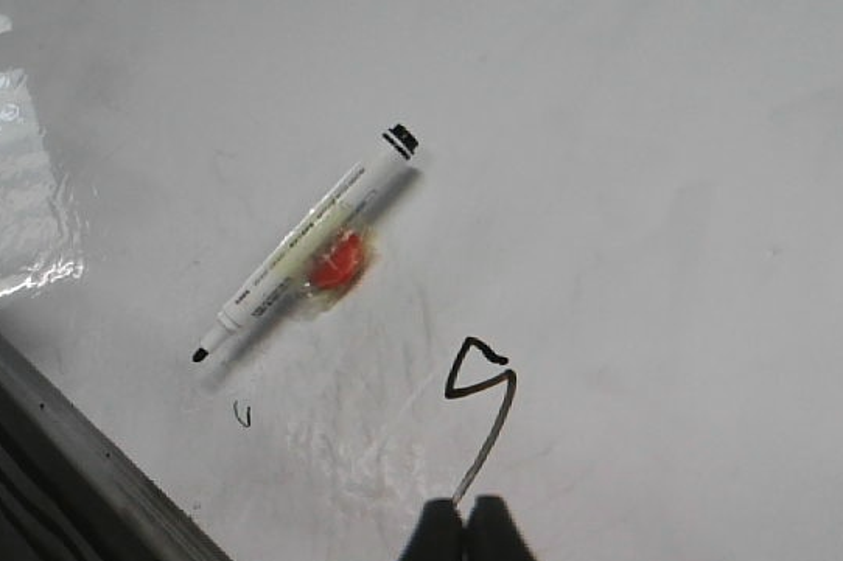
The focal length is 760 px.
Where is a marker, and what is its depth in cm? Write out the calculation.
Location: (286, 268)
Edge pixels: (220, 344), (410, 132)
Apparent span = √((410 − 220)² + (344 − 132)²) = 285 px
Real span ≈ 12.9 cm
Depth = focal length × real span ÷ apparent span = 760 × 12.9 ÷ 285 = 34.4 cm
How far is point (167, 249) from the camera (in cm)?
41.1
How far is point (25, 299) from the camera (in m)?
0.451
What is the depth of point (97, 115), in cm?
48.8
